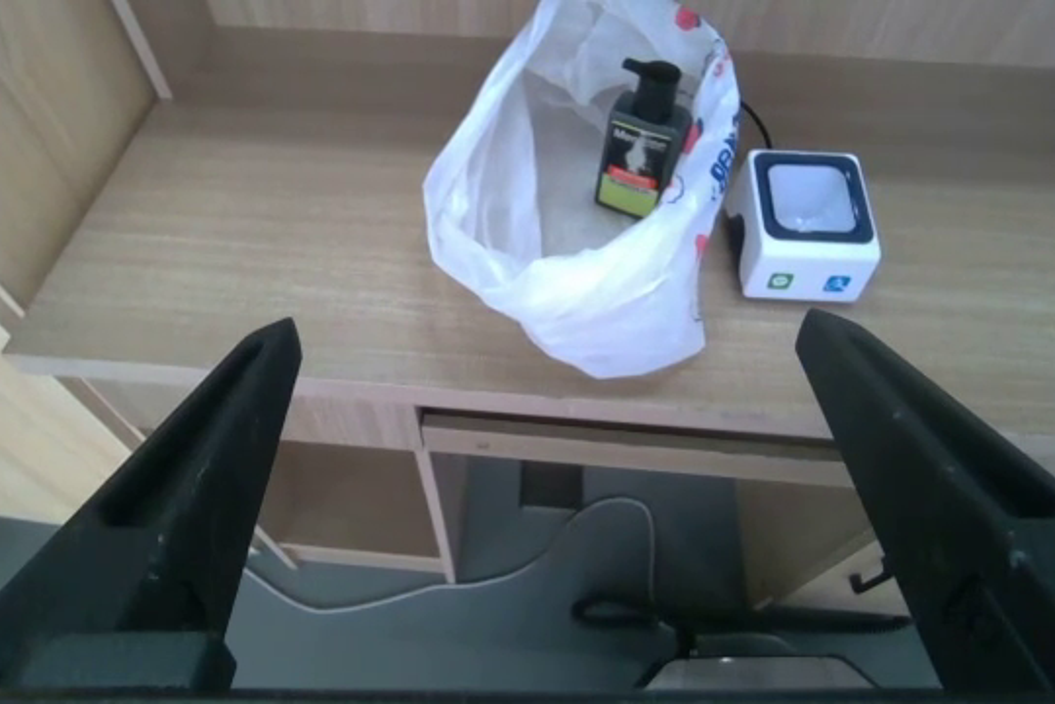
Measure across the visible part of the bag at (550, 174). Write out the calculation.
Physical span ≈ 22.0 cm
Edge pixels: (438, 157), (720, 202)
Span in pixels = √((720 − 438)² + (202 − 157)²) = 286 px
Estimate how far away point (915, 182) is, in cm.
61.4
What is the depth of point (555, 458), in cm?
60.0
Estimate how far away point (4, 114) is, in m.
0.51
